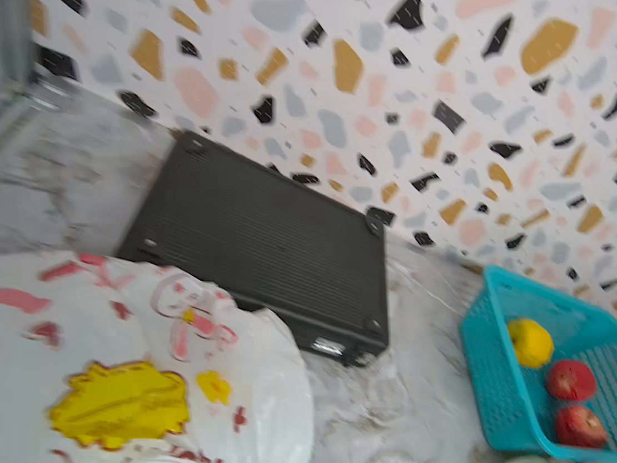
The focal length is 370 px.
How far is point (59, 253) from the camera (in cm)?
26.5
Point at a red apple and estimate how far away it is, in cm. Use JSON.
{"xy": [580, 429], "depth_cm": 54.4}
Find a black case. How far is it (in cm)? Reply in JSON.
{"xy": [232, 223], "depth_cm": 40.0}
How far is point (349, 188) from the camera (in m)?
0.602
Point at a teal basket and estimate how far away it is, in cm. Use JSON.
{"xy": [517, 406], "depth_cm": 45.3}
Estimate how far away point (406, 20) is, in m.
0.427
